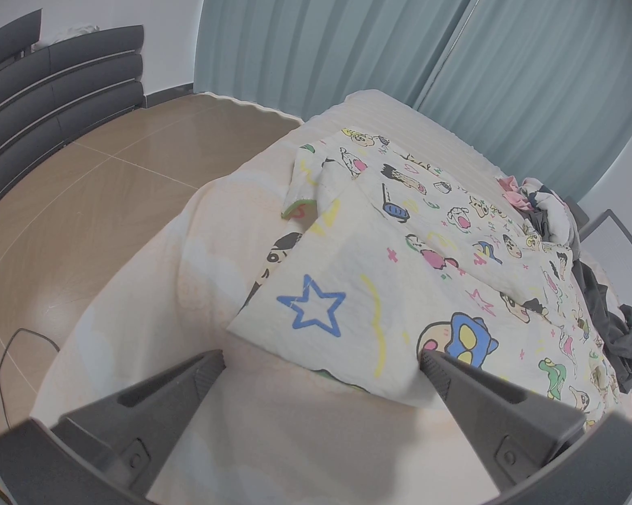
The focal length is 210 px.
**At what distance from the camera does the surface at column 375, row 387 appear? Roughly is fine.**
Approximately 3 inches.

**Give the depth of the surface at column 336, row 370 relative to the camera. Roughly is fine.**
Approximately 3 inches.

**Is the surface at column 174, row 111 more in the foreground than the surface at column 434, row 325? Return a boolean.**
False

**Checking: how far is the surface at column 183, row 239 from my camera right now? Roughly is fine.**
Approximately 4 inches.

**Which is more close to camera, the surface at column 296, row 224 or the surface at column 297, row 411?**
The surface at column 297, row 411.

